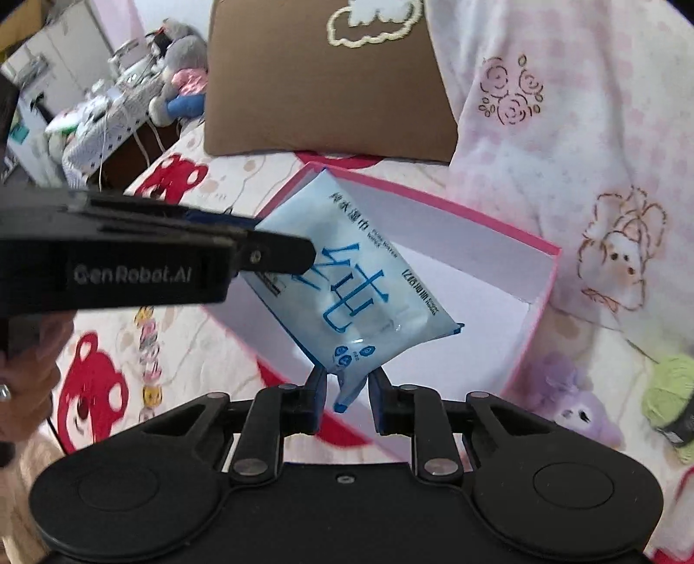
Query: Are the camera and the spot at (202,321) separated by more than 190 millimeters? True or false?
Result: True.
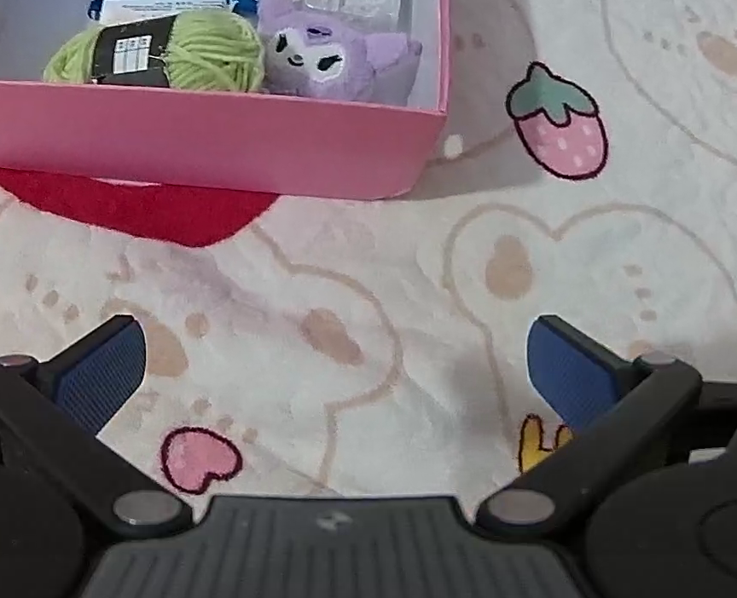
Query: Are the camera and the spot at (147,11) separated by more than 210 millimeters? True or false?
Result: True.
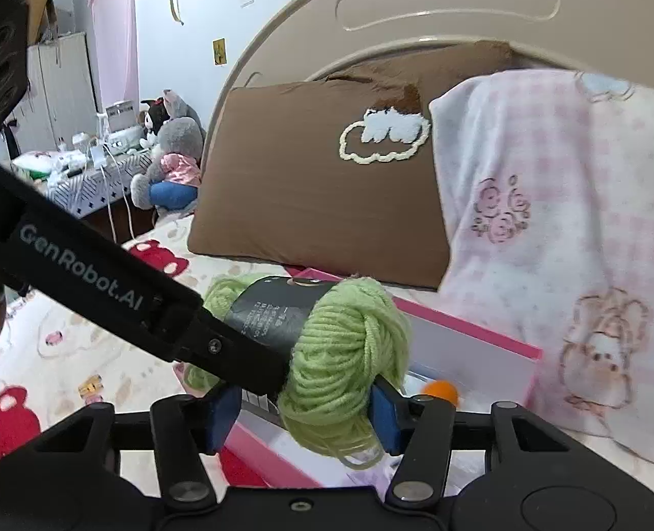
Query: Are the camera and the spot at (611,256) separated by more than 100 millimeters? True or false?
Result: True.
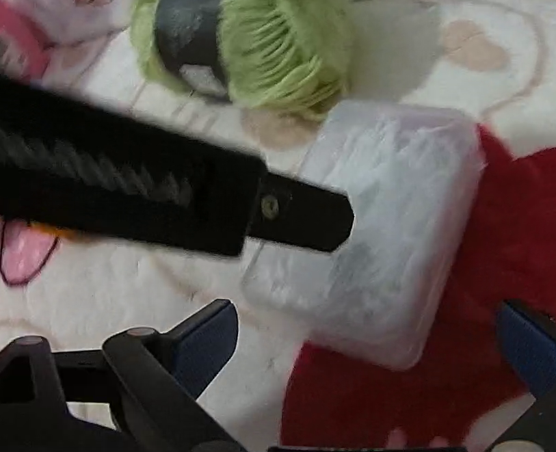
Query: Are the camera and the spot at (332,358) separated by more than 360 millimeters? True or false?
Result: False.
